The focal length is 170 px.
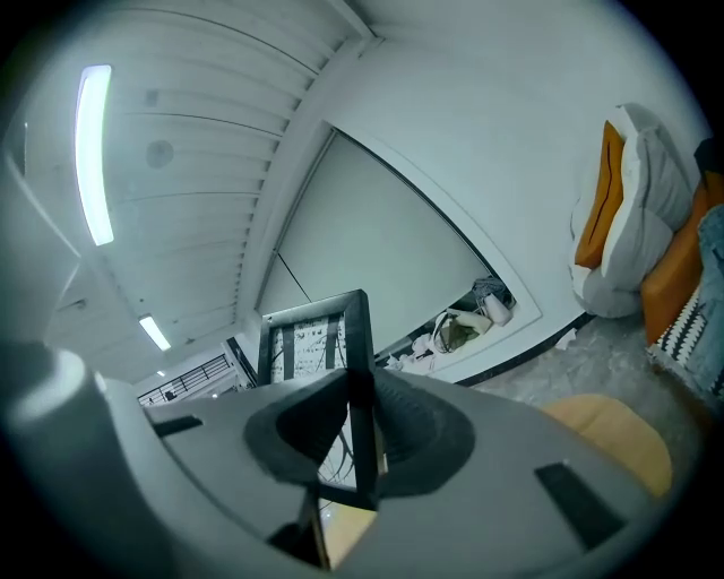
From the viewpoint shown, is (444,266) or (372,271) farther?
(372,271)

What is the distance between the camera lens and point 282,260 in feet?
7.544

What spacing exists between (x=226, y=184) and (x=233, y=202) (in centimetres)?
26.6

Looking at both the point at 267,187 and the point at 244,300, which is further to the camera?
the point at 244,300

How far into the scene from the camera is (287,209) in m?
1.914

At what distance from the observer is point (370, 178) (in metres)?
1.364

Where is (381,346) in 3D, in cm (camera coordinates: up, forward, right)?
(-63.9, 179.8, 24.3)

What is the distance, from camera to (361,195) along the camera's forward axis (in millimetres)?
1451

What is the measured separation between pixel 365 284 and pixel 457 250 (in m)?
0.884

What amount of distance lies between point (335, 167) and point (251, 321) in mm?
3271

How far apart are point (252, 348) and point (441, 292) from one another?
4.392 m

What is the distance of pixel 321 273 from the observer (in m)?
1.948

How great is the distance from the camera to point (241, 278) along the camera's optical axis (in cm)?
271.5

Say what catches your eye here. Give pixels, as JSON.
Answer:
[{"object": "thin black moulding", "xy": [360, 340]}]

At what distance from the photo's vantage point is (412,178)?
1.007 meters

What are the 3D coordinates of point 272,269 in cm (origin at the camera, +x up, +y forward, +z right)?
(28.6, 250.5, -136.7)

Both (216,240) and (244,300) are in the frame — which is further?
(244,300)

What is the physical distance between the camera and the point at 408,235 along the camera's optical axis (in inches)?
53.25
